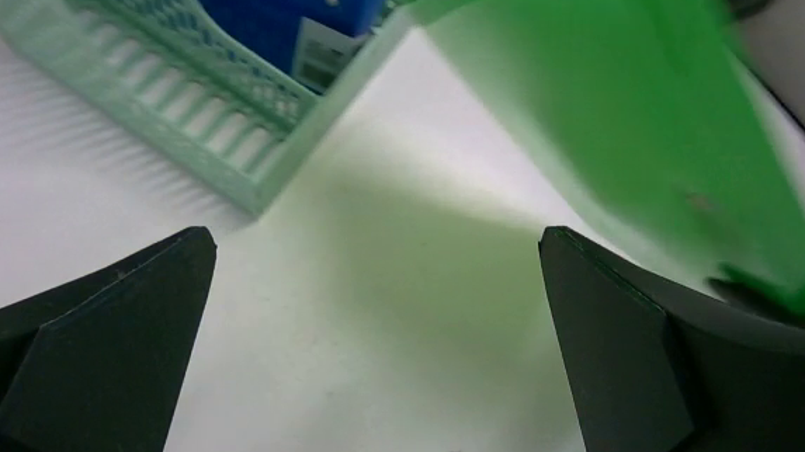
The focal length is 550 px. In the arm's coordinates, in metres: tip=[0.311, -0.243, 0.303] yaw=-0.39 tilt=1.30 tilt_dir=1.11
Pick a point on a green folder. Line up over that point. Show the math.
Green folder: at (691, 197)
Going straight down, the gripper lands at: (298, 350)
Error right in the picture ≈ 0.140 m
Error up in the picture ≈ 0.037 m
Picture right, in the arm's axes = (cos(yaw), sin(yaw)) = (cos(-0.39), sin(-0.39)) = (0.925, -0.380)
Picture up, in the arm's axes = (-sin(yaw), cos(yaw)) = (0.380, 0.925)
Move = error right · picture right + error up · picture up = 0.140 · (0.925, -0.380) + 0.037 · (0.380, 0.925) = (0.144, -0.019) m
Target = tip + move = (0.311, -0.243) + (0.144, -0.019) = (0.455, -0.262) m
Length of the move = √(0.144² + (-0.019)²) = 0.145 m
Lined up before the move (within 0.02 m)? 0.145 ≥ 0.02, so no
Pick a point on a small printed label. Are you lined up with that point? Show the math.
Small printed label: at (326, 51)
Going straight down, the gripper lands at: (298, 350)
Error right in the picture ≈ 0.002 m
Error up in the picture ≈ 0.219 m
Picture right, in the arm's axes = (cos(yaw), sin(yaw)) = (cos(-0.39), sin(-0.39)) = (0.925, -0.380)
Picture up, in the arm's axes = (-sin(yaw), cos(yaw)) = (0.380, 0.925)
Move = error right · picture right + error up · picture up = 0.002 · (0.925, -0.380) + 0.219 · (0.380, 0.925) = (0.085, 0.202) m
Target = tip + move = (0.311, -0.243) + (0.085, 0.202) = (0.396, -0.041) m
Length of the move = √(0.085² + 0.202²) = 0.219 m
Lined up (within 0.02 m)? 0.219 ≥ 0.02, so no
